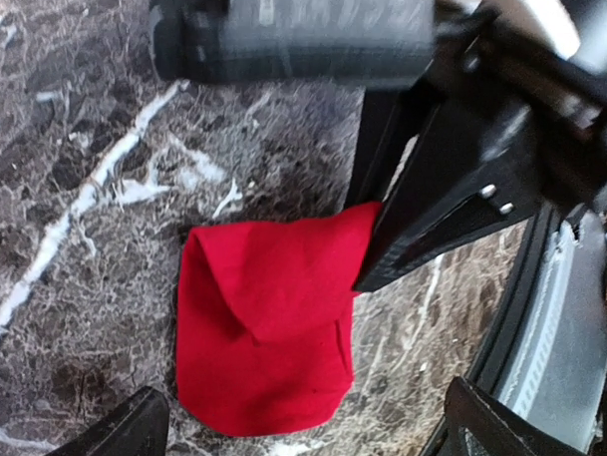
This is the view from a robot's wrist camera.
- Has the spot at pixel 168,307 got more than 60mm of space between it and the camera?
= yes
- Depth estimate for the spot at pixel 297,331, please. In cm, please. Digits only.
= 10.6
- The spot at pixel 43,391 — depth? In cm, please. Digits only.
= 8.5
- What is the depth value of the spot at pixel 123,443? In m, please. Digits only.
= 0.062
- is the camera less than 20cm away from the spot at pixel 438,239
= yes
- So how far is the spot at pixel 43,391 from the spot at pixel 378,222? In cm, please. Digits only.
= 13.0
